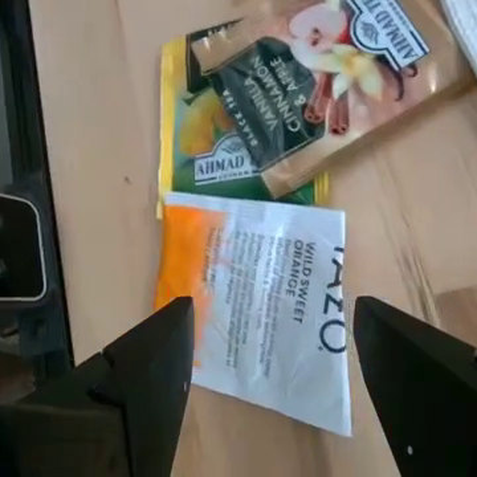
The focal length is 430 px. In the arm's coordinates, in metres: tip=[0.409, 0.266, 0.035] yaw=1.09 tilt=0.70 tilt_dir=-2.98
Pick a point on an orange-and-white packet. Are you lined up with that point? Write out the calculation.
Orange-and-white packet: pixel (260, 316)
Where the gripper would land, going straight down: (319, 312)
Error right in the picture ≈ -0.020 m
Error up in the picture ≈ -0.001 m
Picture right, in the arm's axes = (cos(yaw), sin(yaw)) = (cos(1.09), sin(1.09)) = (0.462, 0.887)
Picture up, in the arm's axes = (-sin(yaw), cos(yaw)) = (-0.887, 0.462)
Move = error right × picture right + error up × picture up = -0.020 × (0.462, 0.887) + (-0.001) × (-0.887, 0.462) = (-0.008, -0.018) m
Target = tip + move = (0.409, 0.266) + (-0.008, -0.018) = (0.401, 0.248) m
Distance to move = √((-0.008)² + (-0.018)²) = 0.01970 m
Lined up (within 0.02 m)? 0.01970 < 0.02, so yes
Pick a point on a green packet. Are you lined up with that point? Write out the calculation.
Green packet: pixel (233, 139)
Where the gripper would land, going straight down: (319, 312)
Error right in the picture ≈ -0.027 m
Error up in the picture ≈ 0.059 m
Picture right, in the arm's axes = (cos(yaw), sin(yaw)) = (cos(1.09), sin(1.09)) = (0.462, 0.887)
Picture up, in the arm's axes = (-sin(yaw), cos(yaw)) = (-0.887, 0.462)
Move = error right × picture right + error up × picture up = -0.027 × (0.462, 0.887) + 0.059 × (-0.887, 0.462) = (-0.065, 0.003) m
Target = tip + move = (0.409, 0.266) + (-0.065, 0.003) = (0.344, 0.269) m
Distance to move = √((-0.065)² + 0.003²) = 0.065 m
Lined up (within 0.02 m)? 0.065 ≥ 0.02, so no
